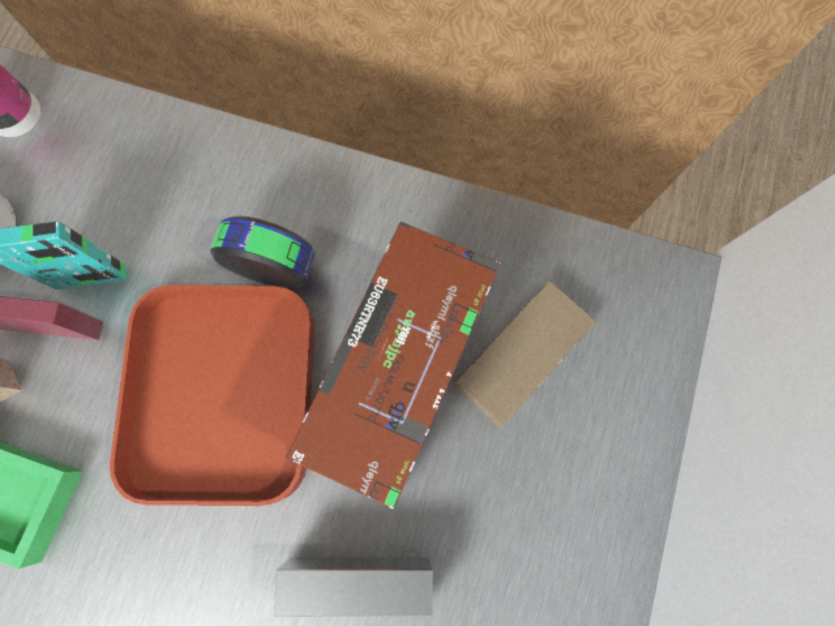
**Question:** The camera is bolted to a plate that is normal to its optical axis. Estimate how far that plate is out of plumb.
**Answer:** 76 deg.

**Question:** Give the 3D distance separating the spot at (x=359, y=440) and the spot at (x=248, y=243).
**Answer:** 0.19 meters.

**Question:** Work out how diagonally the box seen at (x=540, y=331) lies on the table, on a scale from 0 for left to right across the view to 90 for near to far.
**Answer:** 47 deg.

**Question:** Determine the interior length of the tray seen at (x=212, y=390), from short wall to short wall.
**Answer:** 0.18 meters.

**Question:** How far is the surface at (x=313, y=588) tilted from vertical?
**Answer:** 90 deg.

